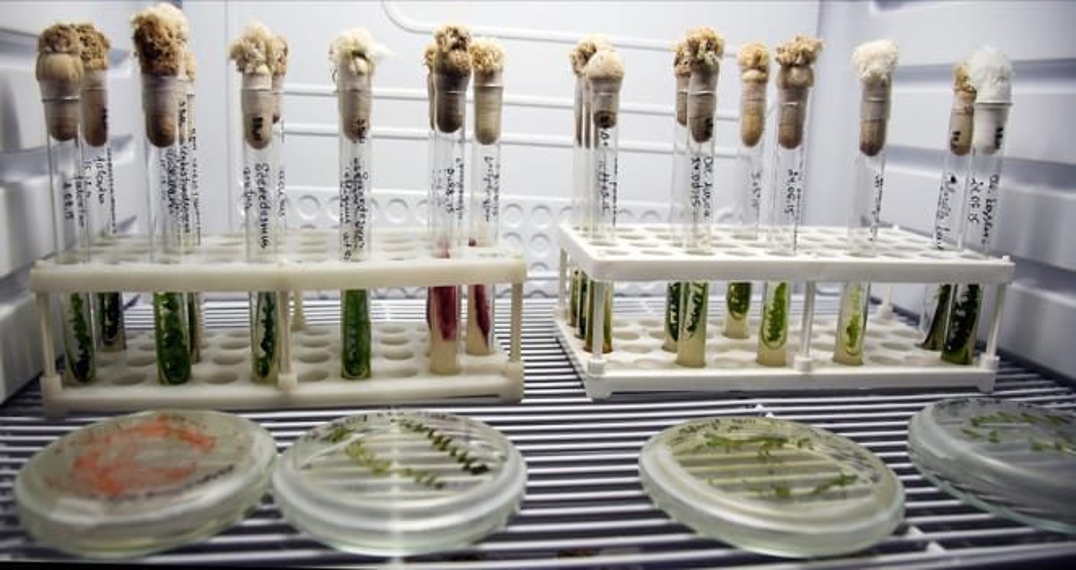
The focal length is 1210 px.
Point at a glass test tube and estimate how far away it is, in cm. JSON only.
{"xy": [168, 219], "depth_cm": 56.8}
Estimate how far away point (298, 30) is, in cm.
73.5
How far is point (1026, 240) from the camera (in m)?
0.633
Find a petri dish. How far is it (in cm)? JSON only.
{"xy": [770, 486], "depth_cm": 46.3}
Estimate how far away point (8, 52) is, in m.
0.576
